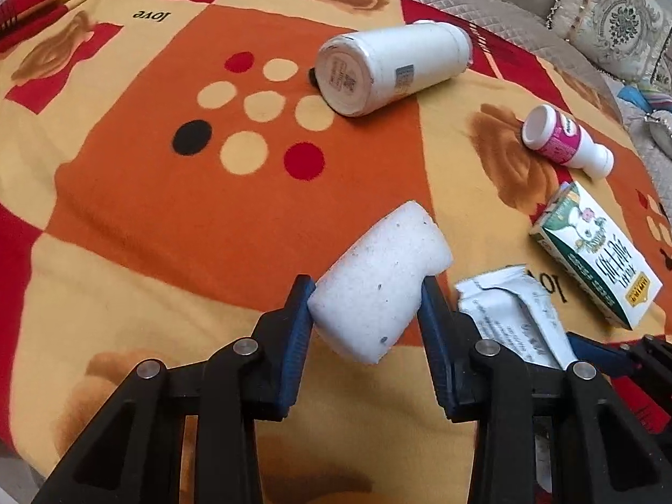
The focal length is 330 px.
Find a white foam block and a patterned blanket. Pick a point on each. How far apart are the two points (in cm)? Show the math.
White foam block: at (362, 305), depth ≈ 9.8 cm
Patterned blanket: at (165, 162), depth ≈ 18.9 cm
Offset in the image plane ≈ 14.4 cm
Depth offset = 18.9 − 9.8 = 9.1 cm
Distance = √(offset in the image plane² + depth offset²) = √(14.4² + 9.1²) = 17.0 cm
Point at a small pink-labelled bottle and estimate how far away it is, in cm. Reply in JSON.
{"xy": [551, 132], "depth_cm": 27.7}
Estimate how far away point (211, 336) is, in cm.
14.0
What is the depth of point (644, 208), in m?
0.337
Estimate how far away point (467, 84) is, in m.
0.348
